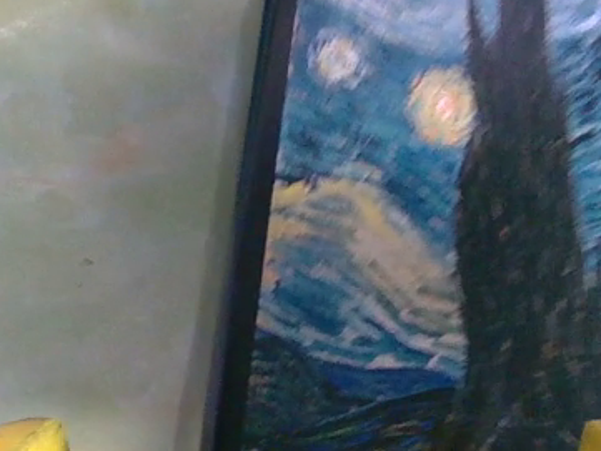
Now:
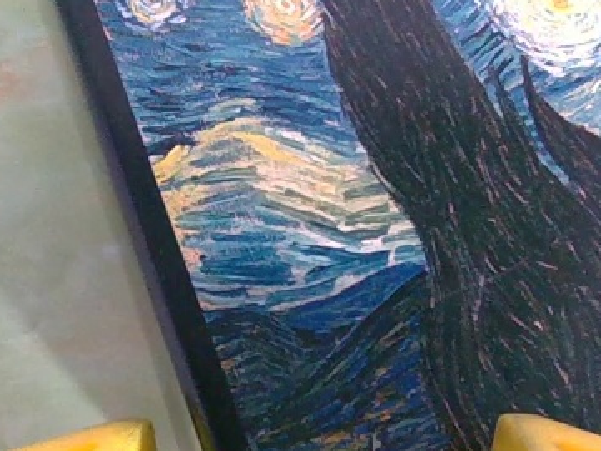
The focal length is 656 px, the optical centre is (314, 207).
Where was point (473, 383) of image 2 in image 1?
moved
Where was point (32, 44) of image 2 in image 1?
[144, 111]
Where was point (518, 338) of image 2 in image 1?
moved
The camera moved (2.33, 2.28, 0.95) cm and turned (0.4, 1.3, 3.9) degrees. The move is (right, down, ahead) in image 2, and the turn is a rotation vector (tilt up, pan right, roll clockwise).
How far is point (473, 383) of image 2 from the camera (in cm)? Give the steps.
Same point in image 1: it moved, so can't triangulate
Estimated depth: about 9.7 cm
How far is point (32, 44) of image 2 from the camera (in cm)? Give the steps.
Same point in image 1: (144, 111)
Lens distortion: small
Corrected for the turn = (144, 111) rotated by (-0.4, -1.3, -3.9) degrees = (122, 127)
Shift in x = 122 - 32 = 90 px
Pixels from centre = 122 - 314 = -192 px
Depth = (focal length * move right - pixels from centre * move ahead) / shift = (656 * 2.33 - (-192) * 0.95) / 90 = (1528.48 - (-182.4)) / 90 = 1710.88 / 90 = 19.0 cm
